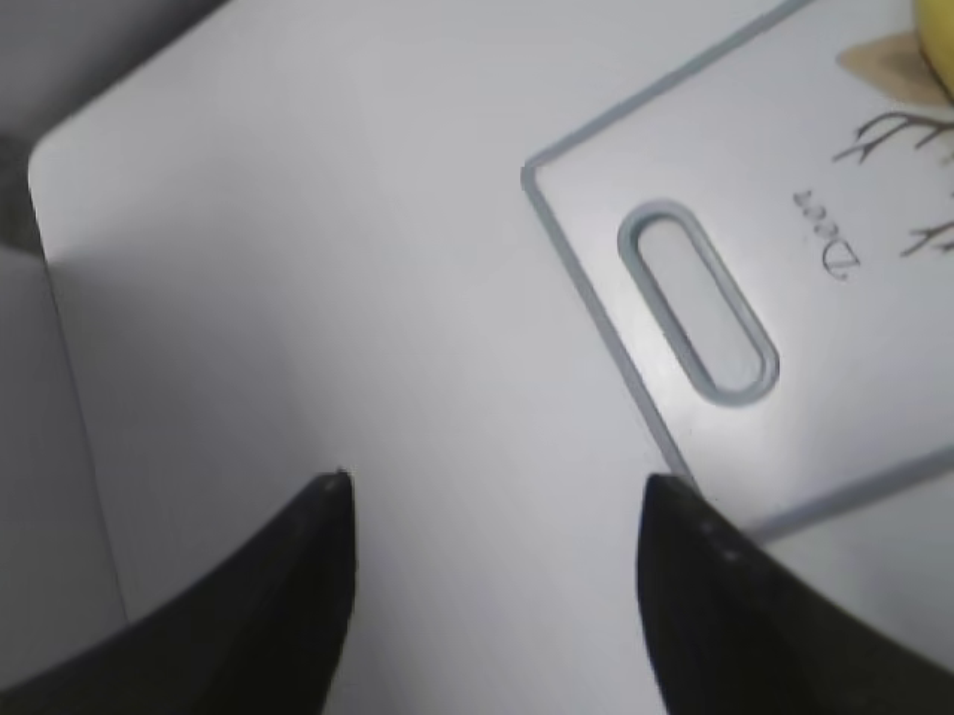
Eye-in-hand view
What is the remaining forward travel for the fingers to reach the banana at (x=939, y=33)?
Around 22.1 cm to go.
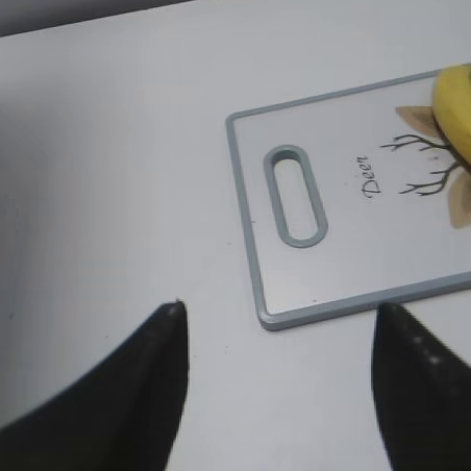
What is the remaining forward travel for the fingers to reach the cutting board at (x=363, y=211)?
Around 27.2 cm to go.
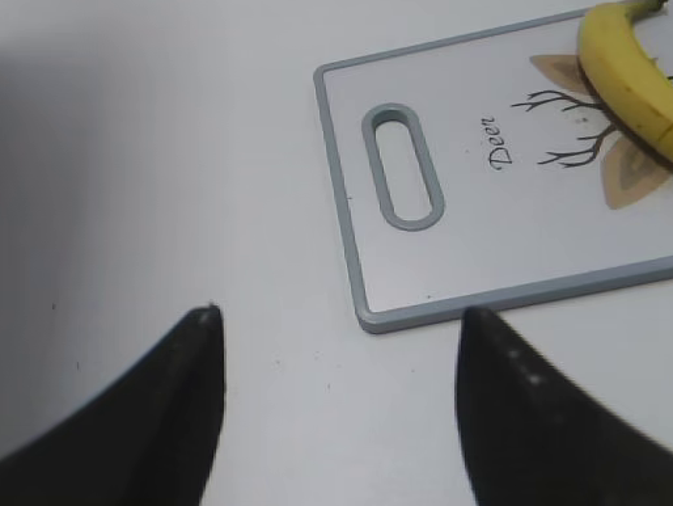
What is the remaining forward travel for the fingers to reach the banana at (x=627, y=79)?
Around 28.9 cm to go.
